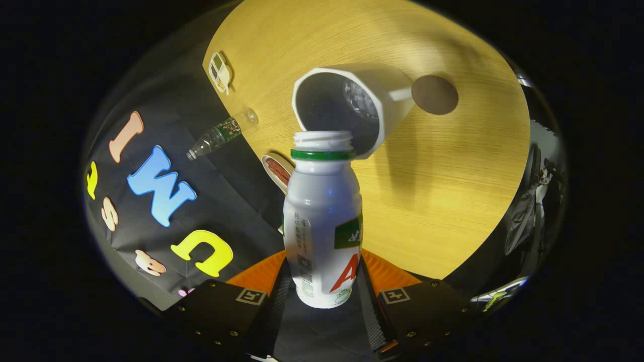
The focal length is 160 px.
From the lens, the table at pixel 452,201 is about 19.8cm away.
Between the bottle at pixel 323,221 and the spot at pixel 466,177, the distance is 20.1cm.
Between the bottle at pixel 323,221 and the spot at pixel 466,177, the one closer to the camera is the bottle at pixel 323,221.
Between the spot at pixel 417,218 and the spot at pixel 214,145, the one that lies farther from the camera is the spot at pixel 214,145.
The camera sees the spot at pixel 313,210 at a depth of 8.5cm.
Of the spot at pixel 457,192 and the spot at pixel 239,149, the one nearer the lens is the spot at pixel 457,192.
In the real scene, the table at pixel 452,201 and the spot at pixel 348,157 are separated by 21.7cm, point to point.
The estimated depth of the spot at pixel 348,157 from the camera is 8.6cm.
